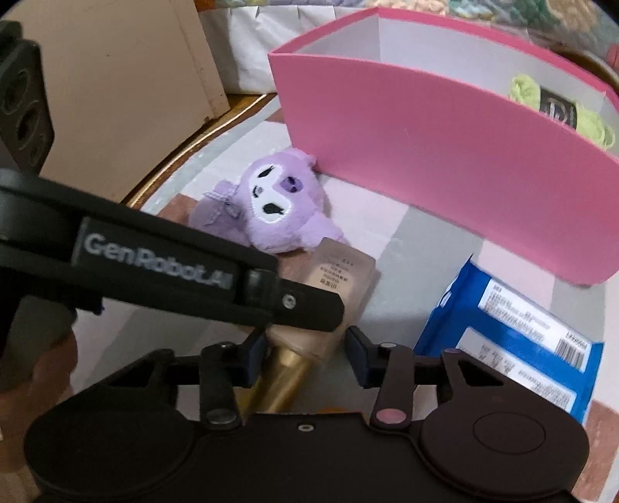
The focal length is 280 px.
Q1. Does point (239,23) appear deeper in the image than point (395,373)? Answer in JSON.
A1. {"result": true}

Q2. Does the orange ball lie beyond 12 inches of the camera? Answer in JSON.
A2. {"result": null}

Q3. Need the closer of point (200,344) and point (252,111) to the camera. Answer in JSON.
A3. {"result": "point (200,344)"}

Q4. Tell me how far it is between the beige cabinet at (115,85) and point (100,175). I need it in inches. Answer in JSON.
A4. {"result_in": 3.9}

